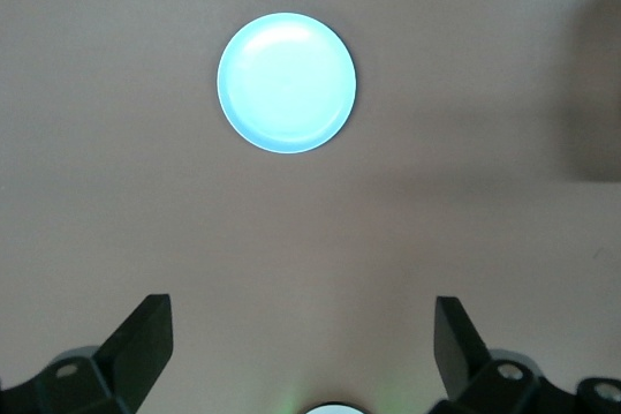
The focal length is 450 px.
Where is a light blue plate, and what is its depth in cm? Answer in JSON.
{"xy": [287, 72], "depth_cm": 60.0}
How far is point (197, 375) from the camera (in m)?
0.721
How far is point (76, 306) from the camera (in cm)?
70.3
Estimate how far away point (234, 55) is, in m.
0.592
